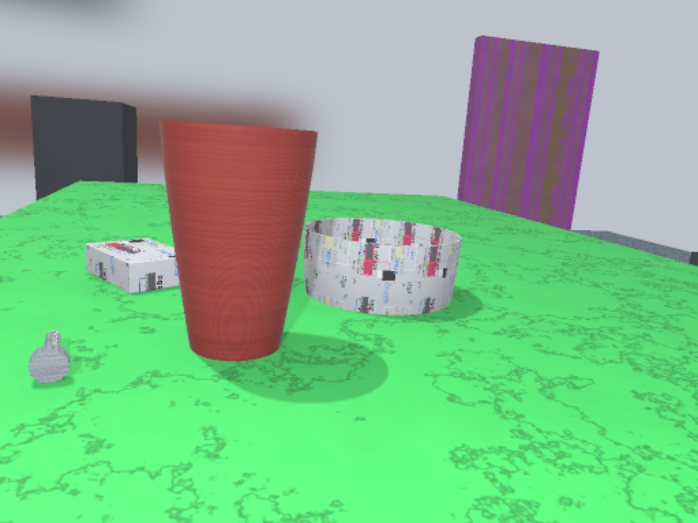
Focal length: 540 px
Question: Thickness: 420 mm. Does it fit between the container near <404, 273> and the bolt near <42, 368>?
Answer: no

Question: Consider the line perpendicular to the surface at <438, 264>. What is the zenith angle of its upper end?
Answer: about 89 degrees

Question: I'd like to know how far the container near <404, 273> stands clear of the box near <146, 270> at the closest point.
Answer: about 96 mm

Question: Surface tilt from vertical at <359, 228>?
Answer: about 1 degree

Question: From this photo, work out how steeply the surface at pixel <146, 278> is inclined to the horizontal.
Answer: about 90 degrees

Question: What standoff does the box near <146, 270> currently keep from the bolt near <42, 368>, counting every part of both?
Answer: about 120 mm

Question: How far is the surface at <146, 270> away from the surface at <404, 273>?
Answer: about 212 mm

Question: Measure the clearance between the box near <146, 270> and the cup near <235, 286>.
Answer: about 104 mm

